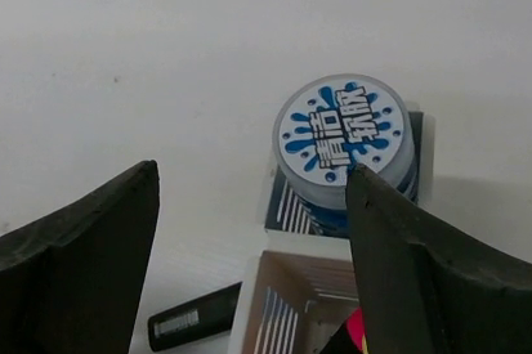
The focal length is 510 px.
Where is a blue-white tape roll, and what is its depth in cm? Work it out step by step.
Position in the image: (347, 140)
Opposite edges: (287, 184), (407, 111)
Span in pixels = √((407 − 287)² + (184 − 111)²) = 140 px
Physical span ≈ 6.3 cm
Distance = focal length × physical span / span in pixels = 510 × 6.3 / 140 = 22.9 cm
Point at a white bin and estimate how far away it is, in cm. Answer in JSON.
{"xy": [267, 319], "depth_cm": 25.1}
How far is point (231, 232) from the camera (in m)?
0.374
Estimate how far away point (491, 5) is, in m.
0.425
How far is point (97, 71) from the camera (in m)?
0.514
